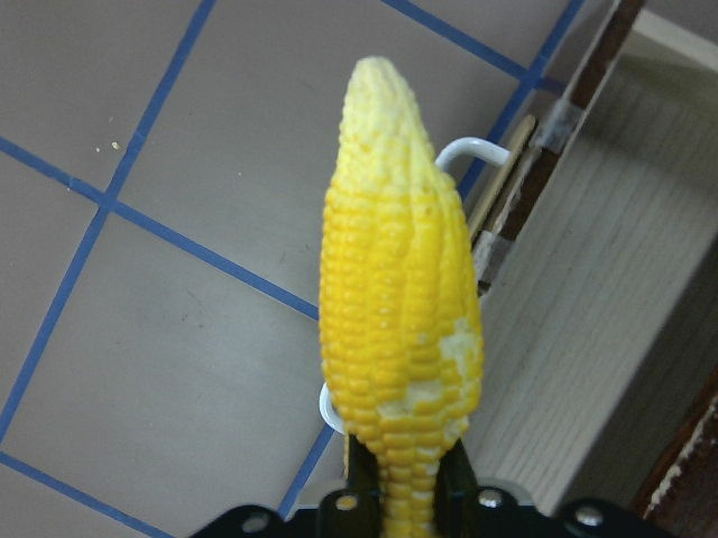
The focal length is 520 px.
Would you say the surface at (552,434) is behind the surface at (252,151), depth-wise, from the camera's view?
no

What's the range from the camera to the surface at (568,354)? No need to be exact. Write numbers in words.
thirty centimetres

How far away from the viewer does the surface at (217,45) sit? No need to be exact. Write numbers in words.
thirty-nine centimetres

Is the surface at (591,224) at less than 21 centimetres from the camera?
no

